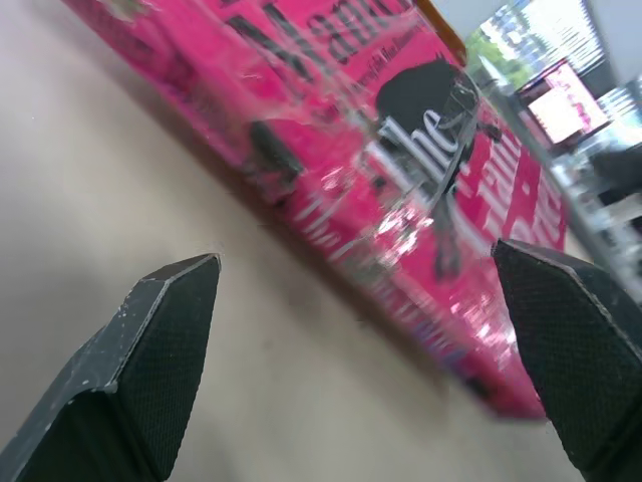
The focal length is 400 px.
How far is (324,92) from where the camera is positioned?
0.454ft

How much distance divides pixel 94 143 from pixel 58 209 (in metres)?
0.028

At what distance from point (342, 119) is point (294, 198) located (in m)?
0.036

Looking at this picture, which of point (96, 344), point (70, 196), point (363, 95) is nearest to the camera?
point (96, 344)

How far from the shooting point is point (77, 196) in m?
0.109

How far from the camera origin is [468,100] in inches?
7.98

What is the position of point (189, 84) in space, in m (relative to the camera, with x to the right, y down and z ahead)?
(-0.040, -0.047, 0.117)

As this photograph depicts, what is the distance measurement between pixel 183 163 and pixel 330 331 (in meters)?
0.081

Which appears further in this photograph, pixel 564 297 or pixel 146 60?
pixel 146 60

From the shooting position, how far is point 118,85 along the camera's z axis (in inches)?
5.45

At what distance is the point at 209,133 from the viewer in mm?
125

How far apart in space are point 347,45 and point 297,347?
0.119 metres

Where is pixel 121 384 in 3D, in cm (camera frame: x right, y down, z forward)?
(-2.9, 2.0, 5.6)

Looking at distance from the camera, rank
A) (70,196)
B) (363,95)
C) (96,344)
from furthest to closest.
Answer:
1. (363,95)
2. (70,196)
3. (96,344)

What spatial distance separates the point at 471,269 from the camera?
0.152 m

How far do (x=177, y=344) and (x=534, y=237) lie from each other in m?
0.179

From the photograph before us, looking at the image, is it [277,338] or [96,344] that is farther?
[277,338]

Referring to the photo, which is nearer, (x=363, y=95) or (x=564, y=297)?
(x=564, y=297)

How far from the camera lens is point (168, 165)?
5.33 inches

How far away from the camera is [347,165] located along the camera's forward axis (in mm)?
133

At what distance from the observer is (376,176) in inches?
5.49

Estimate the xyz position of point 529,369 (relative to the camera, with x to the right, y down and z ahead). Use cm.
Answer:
(4.5, 2.8, 8.6)
